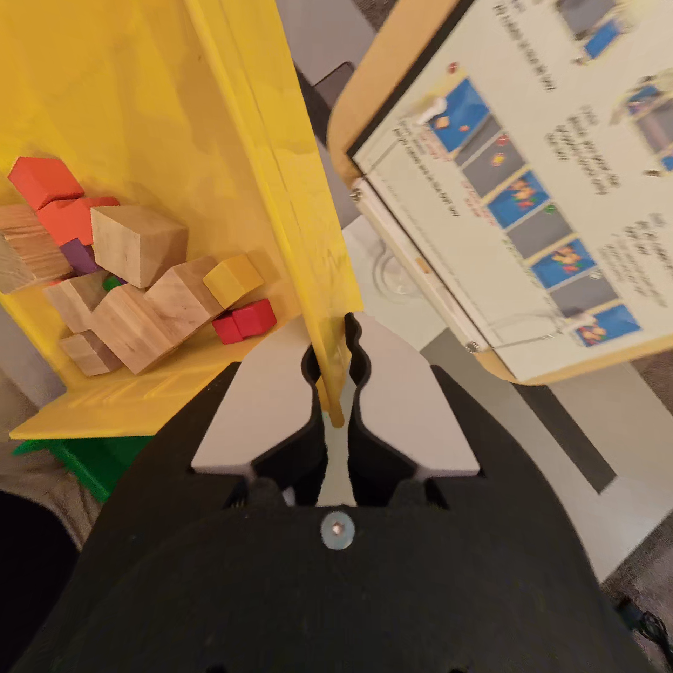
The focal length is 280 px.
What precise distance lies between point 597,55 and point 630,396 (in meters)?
0.551

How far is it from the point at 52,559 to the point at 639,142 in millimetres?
774

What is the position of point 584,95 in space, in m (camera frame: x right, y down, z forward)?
(0.163, -0.158, 0.186)

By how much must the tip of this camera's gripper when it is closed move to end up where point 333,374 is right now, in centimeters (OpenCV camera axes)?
(-0.2, 2.4, -3.5)

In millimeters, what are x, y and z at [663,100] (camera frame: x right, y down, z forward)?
(199, -144, 172)

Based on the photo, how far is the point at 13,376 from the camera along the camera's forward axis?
40.7cm

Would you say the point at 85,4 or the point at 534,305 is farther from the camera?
the point at 534,305

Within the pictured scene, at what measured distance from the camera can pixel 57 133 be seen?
0.598ft

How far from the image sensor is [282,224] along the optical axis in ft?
0.295

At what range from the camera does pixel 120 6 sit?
0.141 meters

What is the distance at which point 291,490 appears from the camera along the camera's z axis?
381 millimetres

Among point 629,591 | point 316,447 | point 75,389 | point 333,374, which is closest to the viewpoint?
point 316,447

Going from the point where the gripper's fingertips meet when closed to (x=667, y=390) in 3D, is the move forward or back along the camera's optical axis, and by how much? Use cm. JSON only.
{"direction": "forward", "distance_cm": 113.2}

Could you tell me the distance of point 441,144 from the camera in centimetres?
23.6

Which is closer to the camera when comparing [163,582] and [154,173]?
[163,582]

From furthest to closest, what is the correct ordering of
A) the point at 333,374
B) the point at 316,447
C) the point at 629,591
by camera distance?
the point at 629,591, the point at 333,374, the point at 316,447

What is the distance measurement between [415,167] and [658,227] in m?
0.180

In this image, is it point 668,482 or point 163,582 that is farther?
point 668,482

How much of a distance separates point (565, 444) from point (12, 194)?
0.742m

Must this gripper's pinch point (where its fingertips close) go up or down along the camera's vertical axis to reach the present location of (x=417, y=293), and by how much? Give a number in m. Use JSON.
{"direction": "up", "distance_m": 0.059}

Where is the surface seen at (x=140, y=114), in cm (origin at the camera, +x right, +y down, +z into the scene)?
(-11.5, -13.1, 16.6)

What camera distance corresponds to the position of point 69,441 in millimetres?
375

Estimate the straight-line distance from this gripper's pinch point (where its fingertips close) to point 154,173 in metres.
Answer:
0.156

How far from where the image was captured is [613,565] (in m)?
0.489

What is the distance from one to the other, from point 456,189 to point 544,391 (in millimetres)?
408

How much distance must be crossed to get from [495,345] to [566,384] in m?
0.314

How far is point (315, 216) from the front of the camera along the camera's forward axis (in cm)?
11.9
